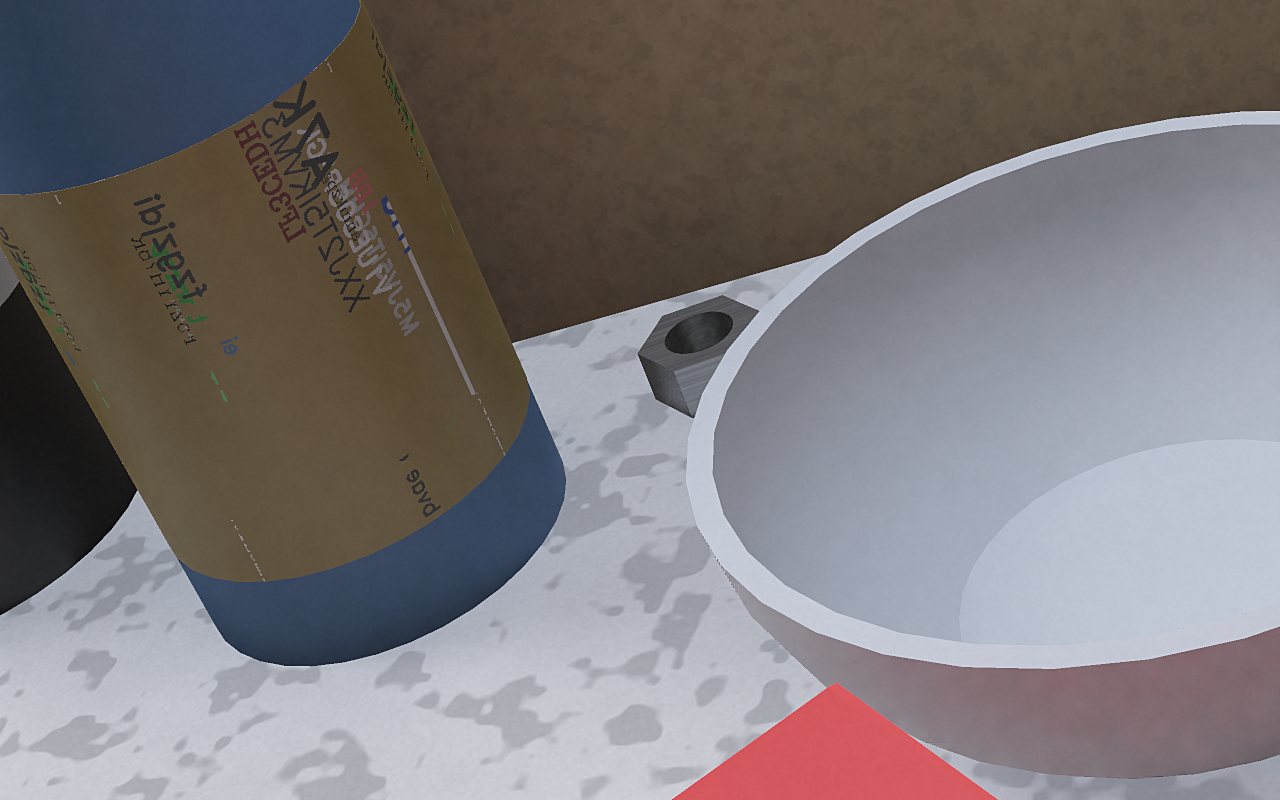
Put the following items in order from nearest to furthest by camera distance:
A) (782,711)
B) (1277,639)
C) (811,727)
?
(811,727)
(1277,639)
(782,711)

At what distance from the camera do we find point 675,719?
261 millimetres

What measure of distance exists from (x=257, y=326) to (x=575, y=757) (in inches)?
2.51

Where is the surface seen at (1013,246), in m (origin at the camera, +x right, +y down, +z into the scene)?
(0.046, -0.019, 0.271)

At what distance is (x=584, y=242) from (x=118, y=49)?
0.10m

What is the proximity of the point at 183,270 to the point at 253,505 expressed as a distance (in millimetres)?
34

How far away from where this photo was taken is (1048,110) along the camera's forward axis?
0.33 metres

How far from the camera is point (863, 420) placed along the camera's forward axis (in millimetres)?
265

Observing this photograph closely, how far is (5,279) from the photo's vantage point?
325mm

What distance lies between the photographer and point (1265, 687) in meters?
0.19

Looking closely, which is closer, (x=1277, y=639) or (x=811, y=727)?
(x=811, y=727)

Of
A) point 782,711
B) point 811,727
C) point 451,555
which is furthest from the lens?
point 451,555

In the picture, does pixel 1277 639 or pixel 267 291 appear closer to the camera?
pixel 1277 639

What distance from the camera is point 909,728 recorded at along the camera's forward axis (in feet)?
0.70

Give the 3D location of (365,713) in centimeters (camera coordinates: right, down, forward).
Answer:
(-3.5, 4.0, 28.2)

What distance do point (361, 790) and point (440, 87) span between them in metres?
0.11

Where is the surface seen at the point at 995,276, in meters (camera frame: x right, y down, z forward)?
(0.043, -0.015, 0.271)

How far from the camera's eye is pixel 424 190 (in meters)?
0.28

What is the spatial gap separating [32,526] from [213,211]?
0.306 ft

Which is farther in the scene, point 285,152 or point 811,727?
point 285,152

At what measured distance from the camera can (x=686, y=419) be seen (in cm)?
31.4

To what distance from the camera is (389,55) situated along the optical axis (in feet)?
1.05

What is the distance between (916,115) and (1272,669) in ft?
0.49
